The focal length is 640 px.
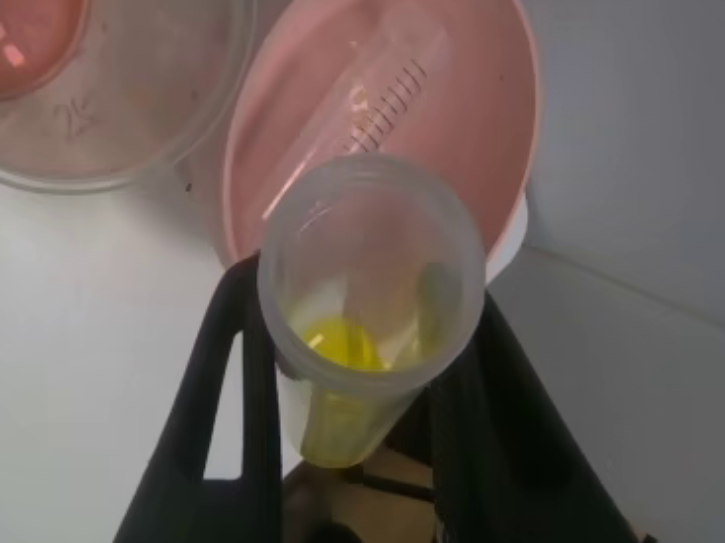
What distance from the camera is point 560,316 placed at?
495 millimetres

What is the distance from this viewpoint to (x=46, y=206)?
0.229 metres

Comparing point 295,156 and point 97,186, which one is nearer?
point 97,186

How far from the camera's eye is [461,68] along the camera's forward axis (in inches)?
11.01

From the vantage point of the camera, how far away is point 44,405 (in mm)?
256

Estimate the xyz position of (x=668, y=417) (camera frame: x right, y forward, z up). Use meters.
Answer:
(0.218, 0.478, -0.106)

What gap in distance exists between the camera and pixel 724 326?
0.377m

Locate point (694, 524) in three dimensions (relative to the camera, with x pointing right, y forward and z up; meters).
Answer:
(0.275, 0.551, -0.212)

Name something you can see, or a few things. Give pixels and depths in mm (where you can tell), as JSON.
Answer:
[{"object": "pink bowl", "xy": [488, 66], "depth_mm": 273}, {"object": "beaker", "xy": [34, 46]}, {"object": "clear graduated tube", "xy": [390, 95]}]

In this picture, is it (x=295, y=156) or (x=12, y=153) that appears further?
(x=295, y=156)

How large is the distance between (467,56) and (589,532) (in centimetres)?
23.3

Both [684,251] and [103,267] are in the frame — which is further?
[684,251]

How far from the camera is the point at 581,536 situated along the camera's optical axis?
0.074 metres

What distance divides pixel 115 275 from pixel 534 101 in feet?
0.609

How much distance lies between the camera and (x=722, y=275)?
1.163 ft

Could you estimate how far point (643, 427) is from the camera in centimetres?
51.0

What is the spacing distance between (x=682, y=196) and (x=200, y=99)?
0.788 feet
